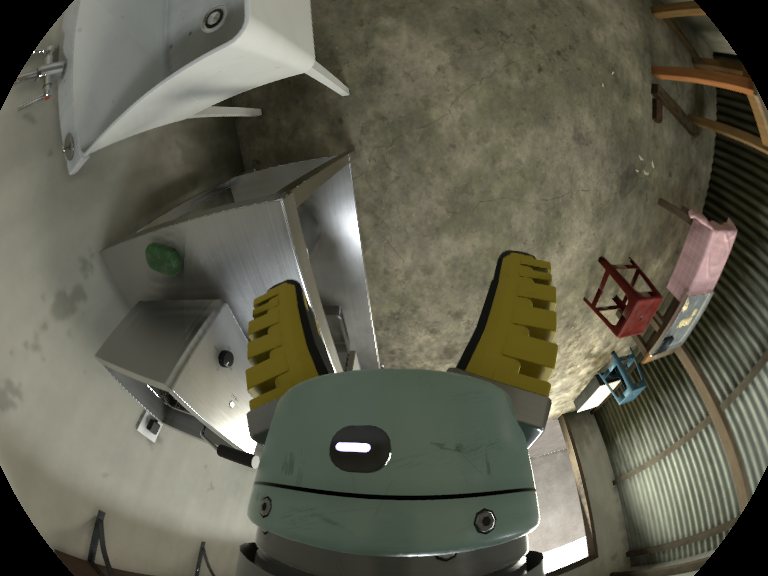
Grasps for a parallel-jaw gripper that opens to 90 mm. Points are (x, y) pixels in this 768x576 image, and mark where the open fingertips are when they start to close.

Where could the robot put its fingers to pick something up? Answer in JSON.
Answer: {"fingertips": [[152, 237], [184, 265]]}

